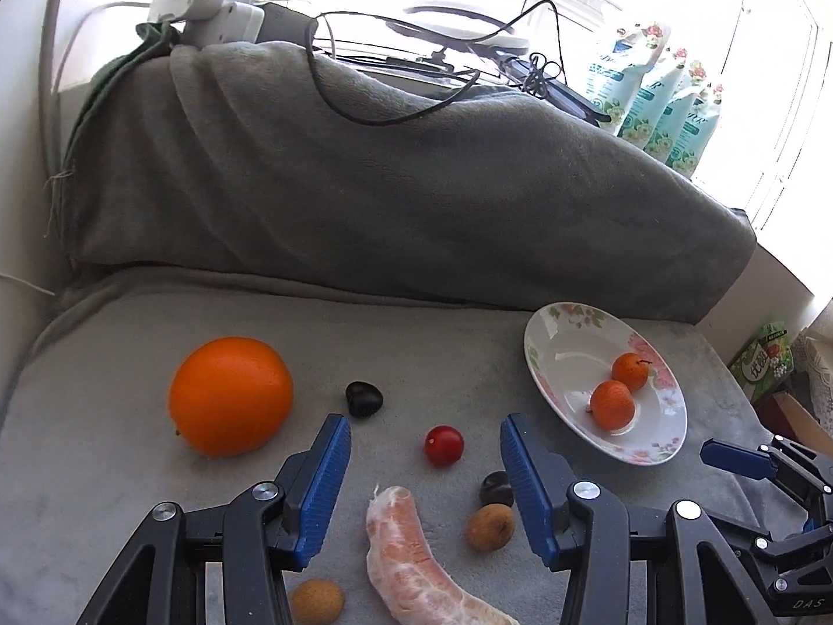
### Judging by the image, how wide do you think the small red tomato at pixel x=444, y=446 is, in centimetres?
about 2.4 centimetres

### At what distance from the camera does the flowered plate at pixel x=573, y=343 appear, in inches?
about 12.7 inches

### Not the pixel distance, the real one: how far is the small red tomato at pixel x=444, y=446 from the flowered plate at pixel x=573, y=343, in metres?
about 0.183 metres

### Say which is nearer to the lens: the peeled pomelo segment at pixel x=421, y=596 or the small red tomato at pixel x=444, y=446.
the peeled pomelo segment

